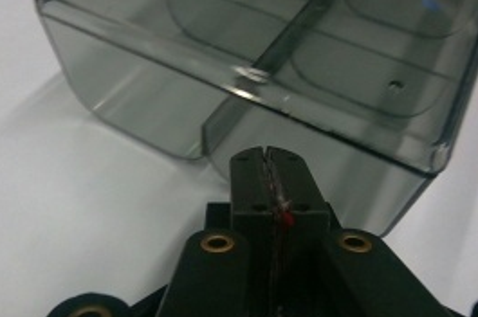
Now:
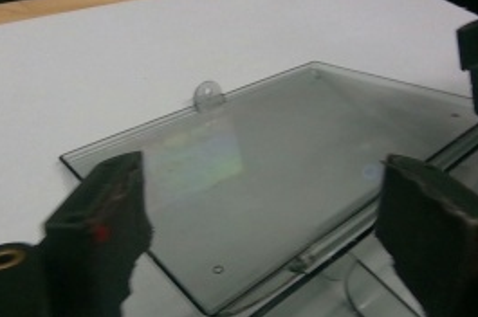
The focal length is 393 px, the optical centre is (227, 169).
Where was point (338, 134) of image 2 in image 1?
out of view
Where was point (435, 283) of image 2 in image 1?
on the gripper
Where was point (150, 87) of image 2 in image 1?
out of view
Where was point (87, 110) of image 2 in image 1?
out of view
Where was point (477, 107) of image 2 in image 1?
moved
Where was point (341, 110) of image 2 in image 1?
out of view
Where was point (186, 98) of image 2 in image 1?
out of view
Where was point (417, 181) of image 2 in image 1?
on the gripper
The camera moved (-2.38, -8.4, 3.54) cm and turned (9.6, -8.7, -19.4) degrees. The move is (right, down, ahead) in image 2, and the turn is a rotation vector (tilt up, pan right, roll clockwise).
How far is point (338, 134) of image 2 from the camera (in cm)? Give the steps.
Match in image 1: out of view, so can't triangulate
Estimated depth ≈ 23.1 cm
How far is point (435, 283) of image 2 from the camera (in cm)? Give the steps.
Match in image 1: it moves with the camera, so can't triangulate
Estimated depth ≈ 7.9 cm
